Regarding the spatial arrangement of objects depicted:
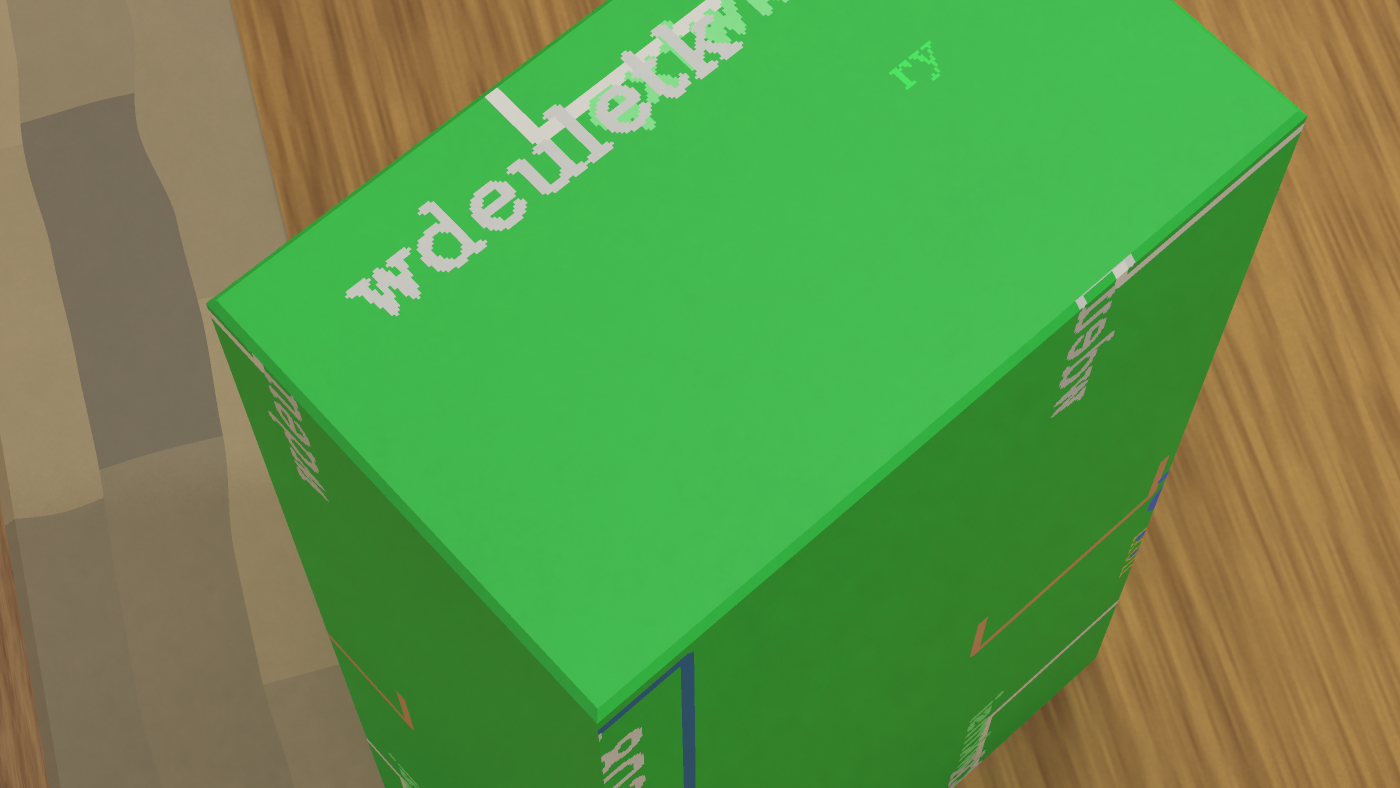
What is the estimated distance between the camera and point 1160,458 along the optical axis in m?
0.33

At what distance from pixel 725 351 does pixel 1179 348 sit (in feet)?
0.22

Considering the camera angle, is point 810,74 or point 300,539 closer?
point 810,74

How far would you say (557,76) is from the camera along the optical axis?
266 mm

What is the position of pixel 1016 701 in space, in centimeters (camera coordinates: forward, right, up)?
(38.6, 4.5, -4.4)

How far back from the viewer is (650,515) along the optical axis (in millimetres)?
246

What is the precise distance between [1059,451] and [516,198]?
0.07 meters

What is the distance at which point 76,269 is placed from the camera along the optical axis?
1.438 ft

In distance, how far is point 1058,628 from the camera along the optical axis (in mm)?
368

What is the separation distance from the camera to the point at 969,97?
10.42 inches

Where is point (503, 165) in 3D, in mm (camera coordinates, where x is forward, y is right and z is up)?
(262, -19, 22)

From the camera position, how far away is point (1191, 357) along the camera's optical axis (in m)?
0.31

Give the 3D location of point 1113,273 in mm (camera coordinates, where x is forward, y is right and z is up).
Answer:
(257, 39, 11)

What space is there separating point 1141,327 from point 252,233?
0.20 meters

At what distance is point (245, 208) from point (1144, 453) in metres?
0.18

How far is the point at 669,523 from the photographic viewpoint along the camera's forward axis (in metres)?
0.25

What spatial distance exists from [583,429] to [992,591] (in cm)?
8.5

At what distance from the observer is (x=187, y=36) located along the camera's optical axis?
45.7 cm

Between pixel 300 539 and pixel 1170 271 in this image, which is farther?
pixel 300 539

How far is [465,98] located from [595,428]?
0.21 m
